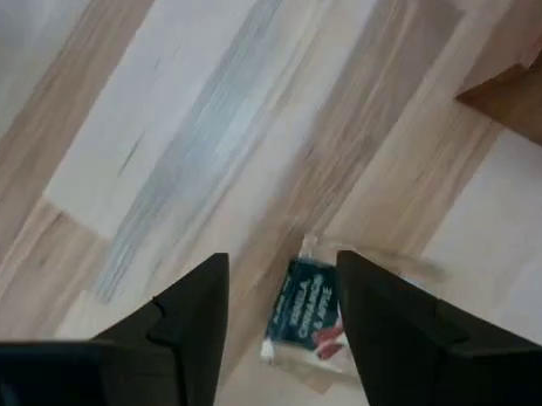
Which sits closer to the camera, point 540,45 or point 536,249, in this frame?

point 540,45

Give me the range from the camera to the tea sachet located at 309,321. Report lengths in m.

0.181 m

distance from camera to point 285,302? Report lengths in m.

0.181 m

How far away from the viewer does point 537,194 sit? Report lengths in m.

0.180 m

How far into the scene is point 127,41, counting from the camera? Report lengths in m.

0.183 m

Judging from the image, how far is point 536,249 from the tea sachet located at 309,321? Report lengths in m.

0.110 m

